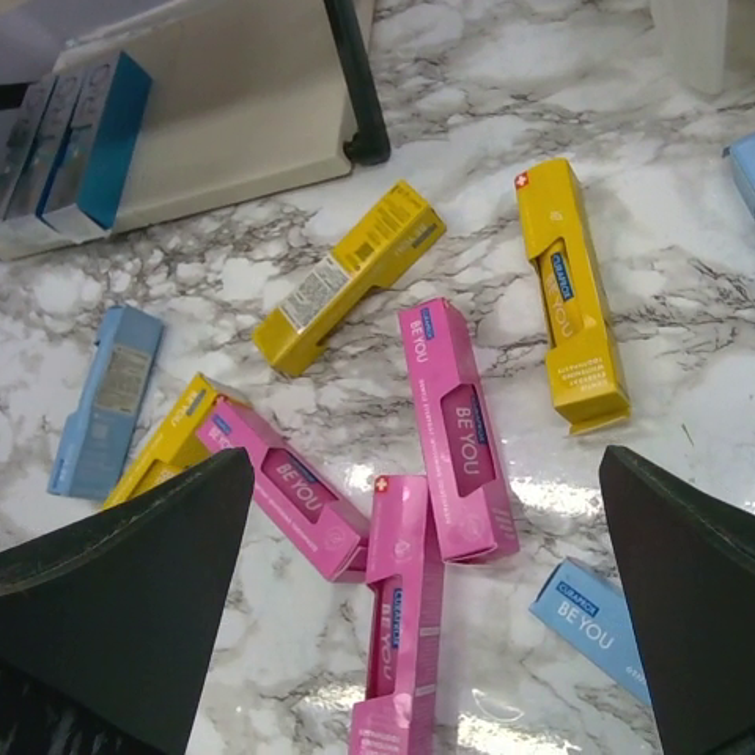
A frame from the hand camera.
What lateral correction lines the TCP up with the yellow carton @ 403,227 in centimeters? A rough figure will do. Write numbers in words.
two centimetres left

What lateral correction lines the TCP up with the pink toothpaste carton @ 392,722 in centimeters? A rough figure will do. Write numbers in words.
two centimetres left

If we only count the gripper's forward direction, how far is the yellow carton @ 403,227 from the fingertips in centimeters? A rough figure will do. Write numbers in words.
twenty-seven centimetres

